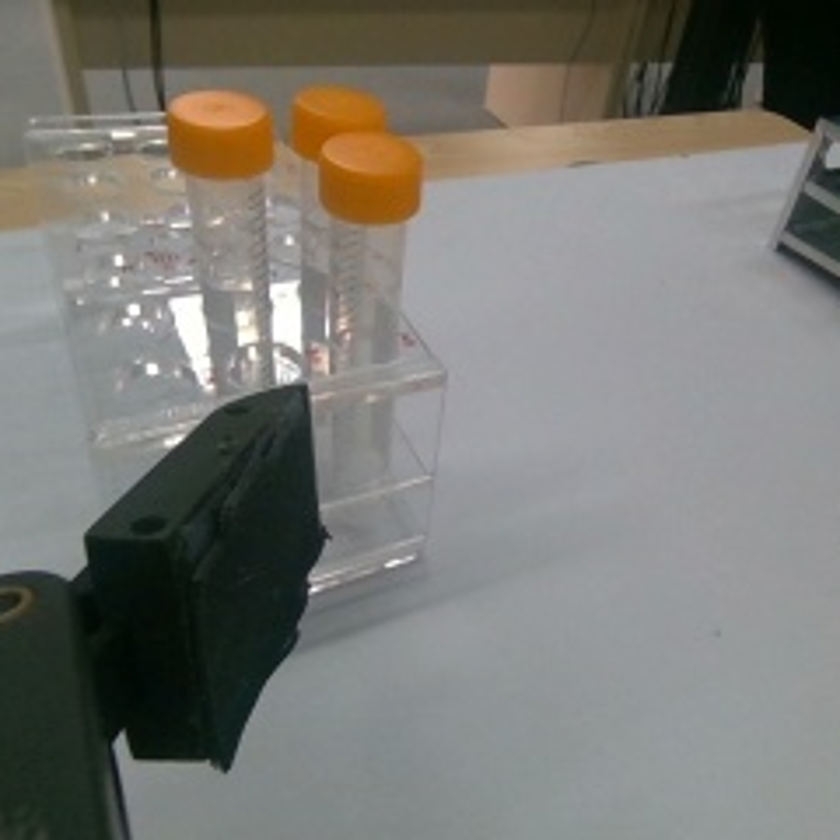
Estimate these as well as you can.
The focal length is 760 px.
The orange cap at [218, 124] — how wide is it in reality? (Unit: centimeters) Reply in plain English.
=> About 2.0 cm, judging by the image.
Work out how far the orange cap at [218, 124] is from the camera's viewpoint. (Unit: centimeters) Reply in plain English.
=> It's about 15.1 cm away.
